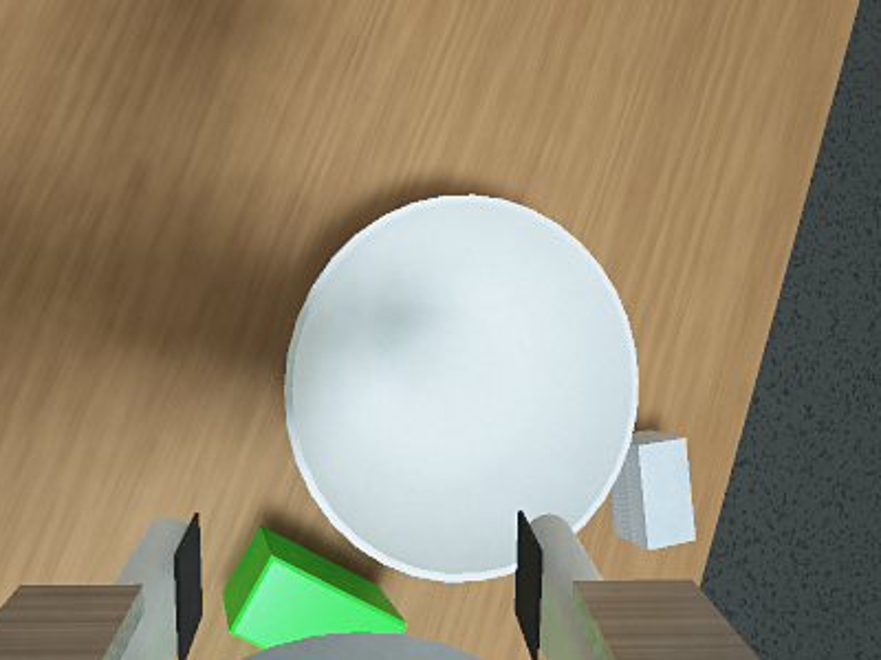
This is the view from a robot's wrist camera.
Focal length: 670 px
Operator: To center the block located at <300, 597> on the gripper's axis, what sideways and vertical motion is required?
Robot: 2.2 centimeters left and 7.2 centimeters down to line up with the block located at <300, 597>.
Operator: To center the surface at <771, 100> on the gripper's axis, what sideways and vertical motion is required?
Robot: 23.5 centimeters right and 12.9 centimeters up to line up with the surface at <771, 100>.
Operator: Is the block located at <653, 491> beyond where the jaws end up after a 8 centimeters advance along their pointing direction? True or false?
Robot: true
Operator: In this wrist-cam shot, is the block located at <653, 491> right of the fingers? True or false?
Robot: true
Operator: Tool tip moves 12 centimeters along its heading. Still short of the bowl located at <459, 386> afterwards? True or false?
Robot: true
